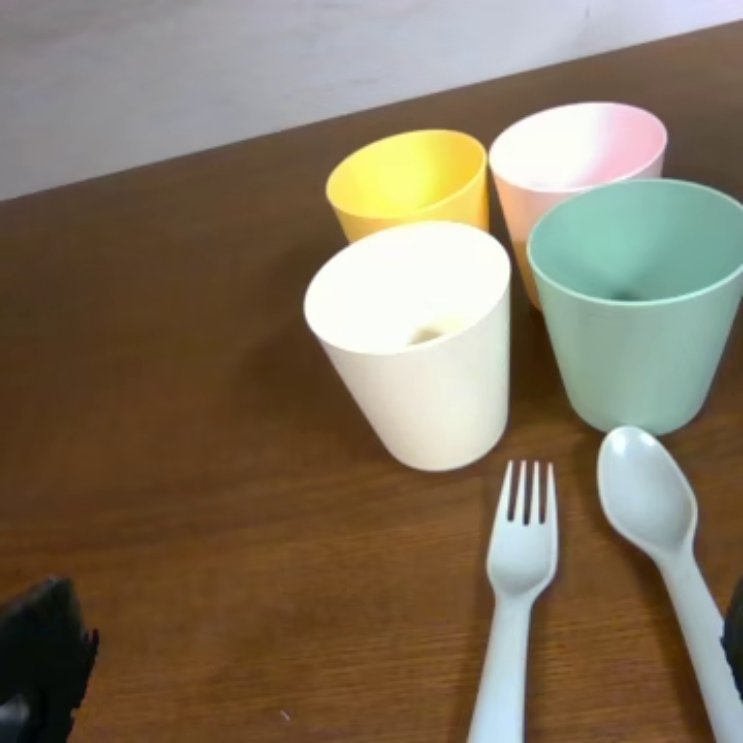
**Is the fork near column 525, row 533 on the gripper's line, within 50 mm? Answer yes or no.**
no

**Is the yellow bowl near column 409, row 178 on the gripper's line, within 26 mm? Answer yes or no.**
yes

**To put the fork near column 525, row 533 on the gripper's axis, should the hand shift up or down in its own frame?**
You'd move down.

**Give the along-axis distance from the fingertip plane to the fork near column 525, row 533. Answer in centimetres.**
13.1 cm or so.

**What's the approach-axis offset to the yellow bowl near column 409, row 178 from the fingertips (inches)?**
11.2 in in the pointing direction.

